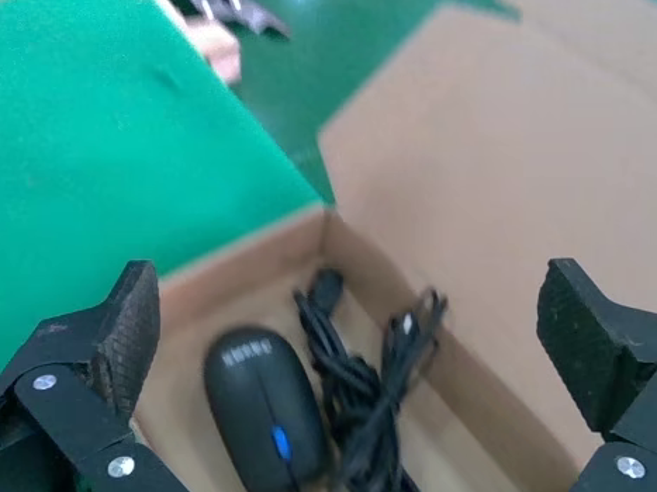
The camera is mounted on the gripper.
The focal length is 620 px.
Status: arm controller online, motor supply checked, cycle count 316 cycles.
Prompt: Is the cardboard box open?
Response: Yes, the box is open.

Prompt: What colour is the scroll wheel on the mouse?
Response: Bright blue.

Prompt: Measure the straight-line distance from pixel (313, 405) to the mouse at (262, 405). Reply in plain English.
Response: Estimated: 3.2 centimetres.

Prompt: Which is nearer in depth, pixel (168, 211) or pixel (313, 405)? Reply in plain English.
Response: Pixel (313, 405) sits closer.

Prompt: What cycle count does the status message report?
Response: The status message reports a count of 316 cycles.

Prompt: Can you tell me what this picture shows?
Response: A black computer mouse and a bundled black cable lie in an open cardboard box on a green surface, with the two black jaws of a gripper at the sides.

